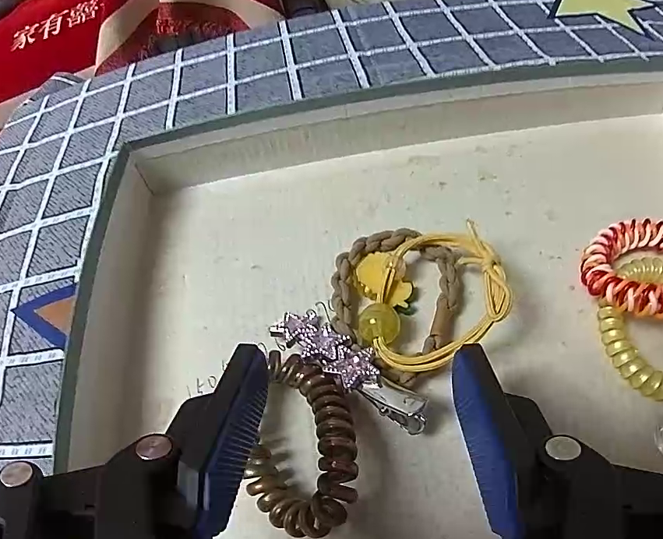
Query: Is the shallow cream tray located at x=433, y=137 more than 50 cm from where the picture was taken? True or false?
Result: False
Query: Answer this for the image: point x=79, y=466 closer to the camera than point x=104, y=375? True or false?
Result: True
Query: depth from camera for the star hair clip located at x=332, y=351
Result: 15.0 cm
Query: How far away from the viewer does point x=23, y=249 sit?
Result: 22.3 cm
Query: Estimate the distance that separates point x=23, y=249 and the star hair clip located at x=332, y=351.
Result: 18.6 cm
